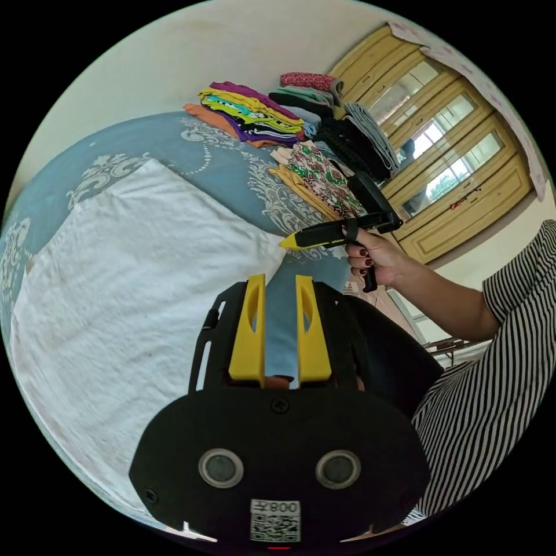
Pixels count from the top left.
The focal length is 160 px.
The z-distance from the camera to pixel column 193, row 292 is 25.7 centimetres.
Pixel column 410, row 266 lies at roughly 25.4 centimetres from the camera.
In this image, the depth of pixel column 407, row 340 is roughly 32.7 centimetres.
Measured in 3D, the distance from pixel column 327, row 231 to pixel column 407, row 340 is 34.8 centimetres.
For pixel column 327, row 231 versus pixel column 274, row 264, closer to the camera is pixel column 327, row 231.
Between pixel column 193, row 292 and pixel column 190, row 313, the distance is 3.8 centimetres.
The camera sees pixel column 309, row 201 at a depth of 53.4 centimetres.
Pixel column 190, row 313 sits 24.0 centimetres from the camera.
